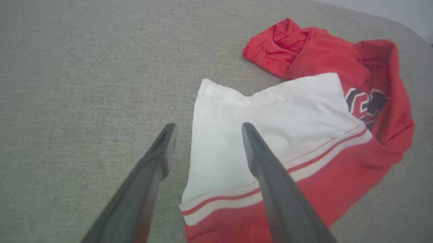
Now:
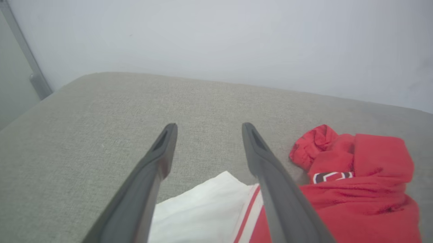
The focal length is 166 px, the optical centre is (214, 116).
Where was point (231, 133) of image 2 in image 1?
[177, 30]
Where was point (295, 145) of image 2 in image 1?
[251, 41]
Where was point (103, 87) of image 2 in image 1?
out of view
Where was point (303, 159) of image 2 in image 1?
[257, 52]
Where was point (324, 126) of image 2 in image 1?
[287, 20]
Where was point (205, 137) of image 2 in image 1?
[144, 35]
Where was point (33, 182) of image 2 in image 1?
out of view
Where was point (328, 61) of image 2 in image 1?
out of view
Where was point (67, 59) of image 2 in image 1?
out of view
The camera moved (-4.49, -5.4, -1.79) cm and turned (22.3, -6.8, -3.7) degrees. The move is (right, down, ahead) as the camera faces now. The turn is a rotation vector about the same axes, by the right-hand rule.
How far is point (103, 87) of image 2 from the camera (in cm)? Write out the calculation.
Match in image 1: out of view, so can't triangulate
Estimated depth ≈ 36.4 cm
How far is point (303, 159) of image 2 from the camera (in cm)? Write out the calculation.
Match in image 1: (257, 52)
Lens distortion: small
With the camera's turn undone = (257, 52) rotated by (-22.3, 6.8, 3.7) degrees = (277, 122)
Parallax in y = 122 - 159 = -37 px
Pixels from centre = 122 - 116 = 6 px
Depth = (focal length · move down - pixels from centre · move ahead) / parallax = (166 · (-5.4) - 6 · (-1.79)) / (-37) = (-896.4 - (-10.74)) / (-37) = -885.66 / (-37) = 23.9 cm
